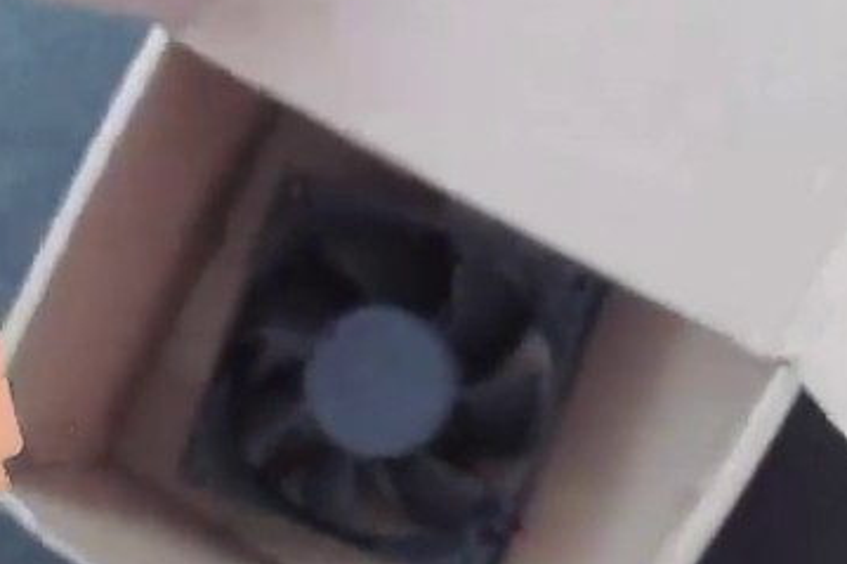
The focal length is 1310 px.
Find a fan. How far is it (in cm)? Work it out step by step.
Pixel: (388, 385)
Endpoints: (239, 314), (549, 429)
Size in pixels = √((549 - 239)² + (429 - 314)²) = 331 px
Real size ≈ 9.1 cm
Distance = focal length · real size / size in pixels = 1310 · 9.1 / 331 = 36.0 cm
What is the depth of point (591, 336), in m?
0.361
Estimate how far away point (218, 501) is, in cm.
37.8
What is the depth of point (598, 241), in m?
0.272
